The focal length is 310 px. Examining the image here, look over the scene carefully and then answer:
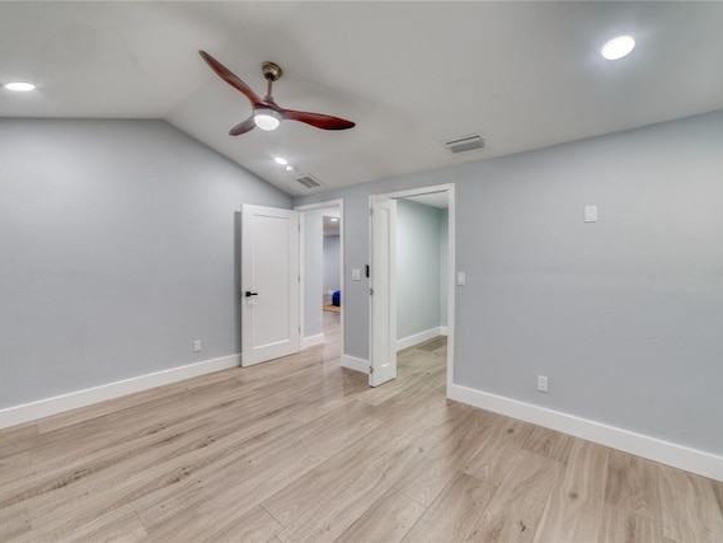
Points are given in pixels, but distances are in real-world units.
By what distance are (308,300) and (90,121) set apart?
3.44m

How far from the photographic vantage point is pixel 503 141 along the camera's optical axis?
2.74 metres

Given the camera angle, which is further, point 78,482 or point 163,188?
point 163,188

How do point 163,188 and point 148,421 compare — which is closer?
point 148,421

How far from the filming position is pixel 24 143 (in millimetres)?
2651

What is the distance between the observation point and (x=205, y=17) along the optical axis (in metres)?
1.96

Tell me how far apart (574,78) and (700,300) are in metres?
1.71

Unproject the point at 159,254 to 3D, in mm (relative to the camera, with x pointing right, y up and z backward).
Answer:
(-2306, 190, -3434)

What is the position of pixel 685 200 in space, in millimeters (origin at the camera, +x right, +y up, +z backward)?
(2214, 489, -2208)

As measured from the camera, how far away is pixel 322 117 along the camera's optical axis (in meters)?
2.09

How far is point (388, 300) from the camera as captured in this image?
3767mm

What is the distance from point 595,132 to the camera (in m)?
2.46

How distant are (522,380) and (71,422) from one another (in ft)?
13.3

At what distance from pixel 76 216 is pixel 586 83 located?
437 centimetres

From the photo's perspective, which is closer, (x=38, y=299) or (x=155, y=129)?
(x=38, y=299)

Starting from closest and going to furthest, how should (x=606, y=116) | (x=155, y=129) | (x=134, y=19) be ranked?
(x=134, y=19) < (x=606, y=116) < (x=155, y=129)

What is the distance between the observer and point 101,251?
3046 mm

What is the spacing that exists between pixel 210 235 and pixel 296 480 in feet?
9.83

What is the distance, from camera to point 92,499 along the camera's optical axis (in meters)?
1.83

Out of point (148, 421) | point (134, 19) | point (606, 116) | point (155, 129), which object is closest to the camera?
point (134, 19)

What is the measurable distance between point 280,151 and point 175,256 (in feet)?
5.68

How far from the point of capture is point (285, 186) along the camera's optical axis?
444cm

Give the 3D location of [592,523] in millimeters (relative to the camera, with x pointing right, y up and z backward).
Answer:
(1263, -1380, -1749)
